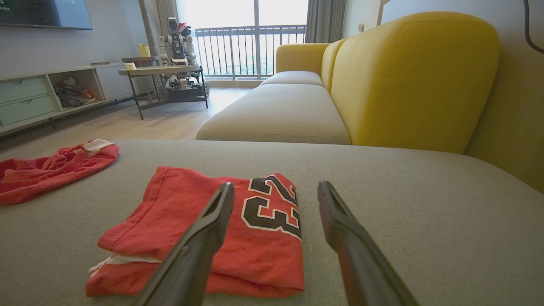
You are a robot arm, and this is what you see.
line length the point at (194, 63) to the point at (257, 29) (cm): 150.9
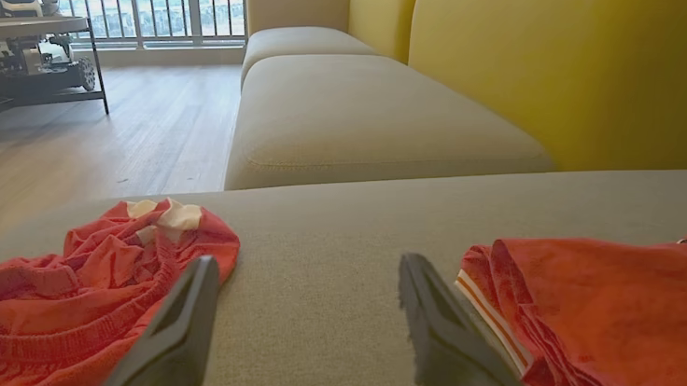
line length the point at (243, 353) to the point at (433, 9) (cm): 149.1
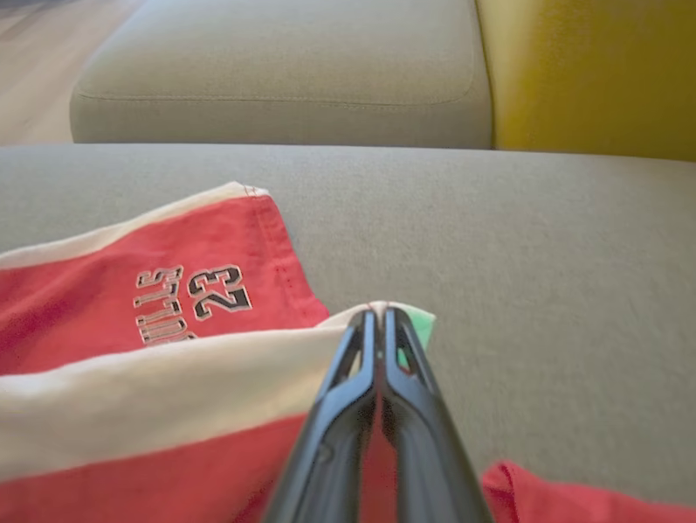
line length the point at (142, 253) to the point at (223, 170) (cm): 13.5
